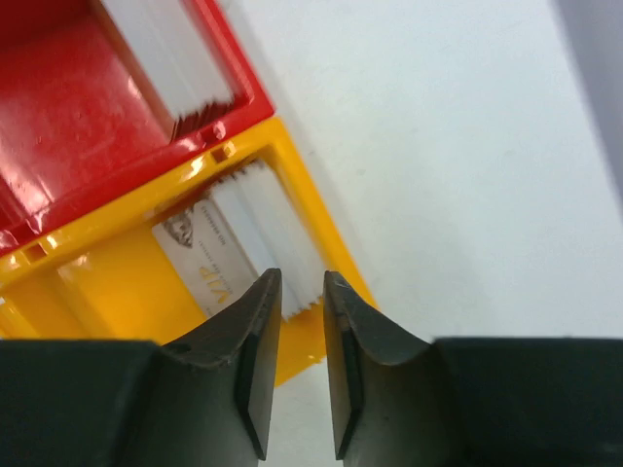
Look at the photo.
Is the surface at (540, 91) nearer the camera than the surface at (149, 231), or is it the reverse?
The surface at (149, 231).
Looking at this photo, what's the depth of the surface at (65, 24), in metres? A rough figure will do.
0.22 metres.
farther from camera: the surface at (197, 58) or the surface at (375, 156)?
The surface at (375, 156).
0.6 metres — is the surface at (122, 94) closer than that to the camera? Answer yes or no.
Yes.
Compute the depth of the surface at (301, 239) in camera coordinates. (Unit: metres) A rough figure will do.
0.21 metres.
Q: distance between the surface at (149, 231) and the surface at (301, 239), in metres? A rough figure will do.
0.10 metres.
